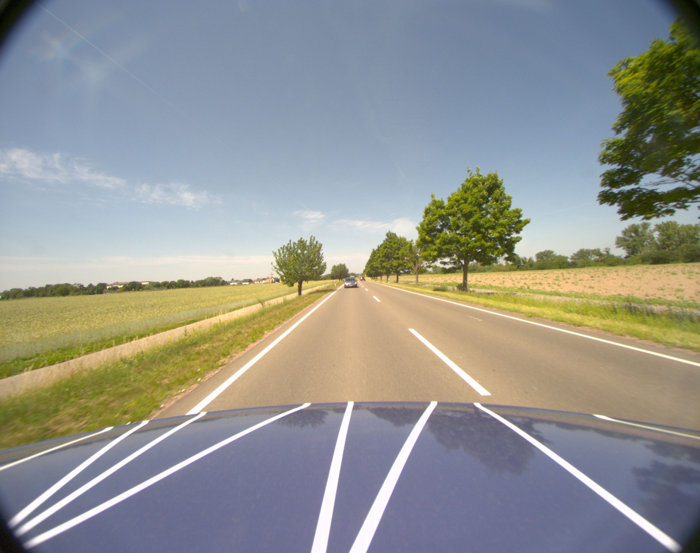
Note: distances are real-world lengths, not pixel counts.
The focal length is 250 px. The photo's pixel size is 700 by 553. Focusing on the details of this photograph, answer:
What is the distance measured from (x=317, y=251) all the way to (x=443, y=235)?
43.9 feet

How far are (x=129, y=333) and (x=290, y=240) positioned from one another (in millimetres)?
15944

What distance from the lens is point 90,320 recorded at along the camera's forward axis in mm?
15558

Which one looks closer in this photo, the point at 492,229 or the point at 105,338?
the point at 105,338

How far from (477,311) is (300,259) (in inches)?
778

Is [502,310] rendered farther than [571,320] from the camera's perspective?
Yes

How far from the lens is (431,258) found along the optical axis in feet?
70.0

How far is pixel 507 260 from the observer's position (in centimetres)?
1848

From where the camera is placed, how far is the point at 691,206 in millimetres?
6933

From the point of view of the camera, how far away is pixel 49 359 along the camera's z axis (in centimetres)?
974

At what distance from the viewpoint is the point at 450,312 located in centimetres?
1049

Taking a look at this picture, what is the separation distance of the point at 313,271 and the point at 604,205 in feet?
71.3

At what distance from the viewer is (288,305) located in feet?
54.2

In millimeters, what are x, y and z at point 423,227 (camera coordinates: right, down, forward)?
(6078, -4379, 20763)

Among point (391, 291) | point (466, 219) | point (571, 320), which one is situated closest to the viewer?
point (571, 320)

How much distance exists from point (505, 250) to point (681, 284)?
22.0 metres

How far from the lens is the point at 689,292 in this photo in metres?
18.2

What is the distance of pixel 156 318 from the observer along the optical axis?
16.1m

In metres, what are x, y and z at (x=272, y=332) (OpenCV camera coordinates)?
(-2.46, 1.67, 7.65)

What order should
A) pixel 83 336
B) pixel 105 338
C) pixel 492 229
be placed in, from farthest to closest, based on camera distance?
pixel 492 229
pixel 105 338
pixel 83 336

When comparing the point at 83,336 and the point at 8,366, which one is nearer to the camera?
the point at 8,366

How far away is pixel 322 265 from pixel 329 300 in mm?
10400

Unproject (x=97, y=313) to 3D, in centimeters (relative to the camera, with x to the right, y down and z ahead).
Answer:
(-2001, 269, 1934)
